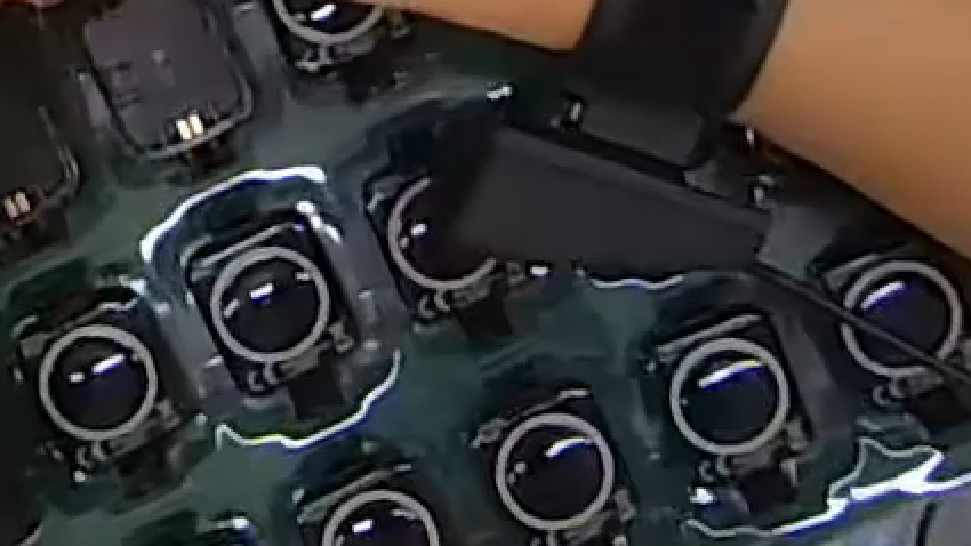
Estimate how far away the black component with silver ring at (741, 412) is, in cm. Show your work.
Opposite edges: (704, 327), (771, 506)
Actual size ≈ 4.7 cm
Size in pixels = √((771 − 704)² + (506 − 327)²) = 191 px
Focal length ≈ 1390 px
Depth = focal length × actual size / size in pixels = 1390 × 4.7 / 191 = 34.2 cm
